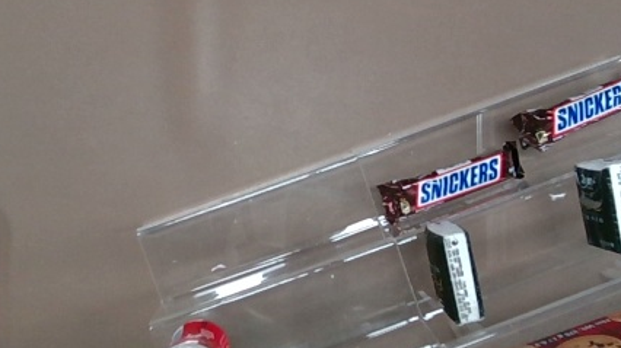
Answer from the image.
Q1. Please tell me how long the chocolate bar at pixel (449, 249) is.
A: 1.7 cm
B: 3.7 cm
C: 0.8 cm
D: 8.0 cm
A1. D

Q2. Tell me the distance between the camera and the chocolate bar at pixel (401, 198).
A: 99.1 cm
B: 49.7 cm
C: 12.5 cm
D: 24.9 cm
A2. B

